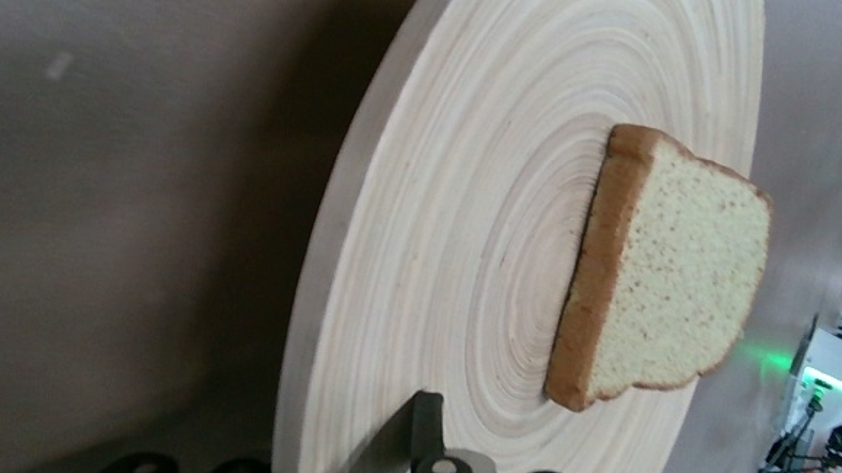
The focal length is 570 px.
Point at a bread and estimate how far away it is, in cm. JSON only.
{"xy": [672, 258], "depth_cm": 22.4}
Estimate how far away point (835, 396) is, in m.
1.044
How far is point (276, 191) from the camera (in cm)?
13.1
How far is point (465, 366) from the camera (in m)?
0.169
